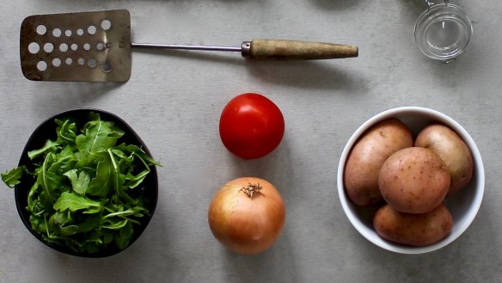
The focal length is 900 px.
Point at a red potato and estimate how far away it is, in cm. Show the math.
Position in the image: (373, 159)
Endpoints: (351, 199), (396, 119)
Span in pixels = sqrt((396 - 351)^2 + (199 - 119)^2) = 92 px
Real span ≈ 9.4 cm
Depth = focal length * real span / span in pixels = 900 * 9.4 / 92 = 92.0 cm
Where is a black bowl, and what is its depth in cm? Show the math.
Position in the image: (51, 134)
Endpoints: (28, 139), (150, 218)
Span in pixels = sqrt((150 - 28)^2 + (218 - 139)^2) = 145 px
Real span ≈ 14.9 cm
Depth = focal length * real span / span in pixels = 900 * 14.9 / 145 = 92.5 cm
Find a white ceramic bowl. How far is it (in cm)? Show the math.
Position in the image: (454, 203)
Endpoints: (347, 217), (478, 151)
Span in pixels = sqrt((478 - 347)^2 + (217 - 151)^2) = 147 px
Real span ≈ 14.9 cm
Depth = focal length * real span / span in pixels = 900 * 14.9 / 147 = 91.2 cm
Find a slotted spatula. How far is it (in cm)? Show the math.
Position in the image: (113, 48)
Endpoints: (20, 46), (355, 51)
Span in pixels = sqrt((355 - 20)^2 + (51 - 46)^2) = 335 px
Real span ≈ 36.2 cm
Depth = focal length * real span / span in pixels = 900 * 36.2 / 335 = 97.3 cm
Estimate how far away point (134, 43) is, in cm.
97.2
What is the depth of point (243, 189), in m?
0.896
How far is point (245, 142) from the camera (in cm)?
92.4
